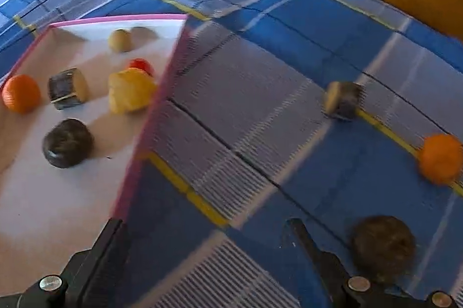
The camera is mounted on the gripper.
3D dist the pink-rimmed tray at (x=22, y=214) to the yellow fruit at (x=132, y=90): 14 cm.
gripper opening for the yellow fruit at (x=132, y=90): 4 cm.
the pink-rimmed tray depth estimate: 22 cm.
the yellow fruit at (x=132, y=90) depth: 23 cm.
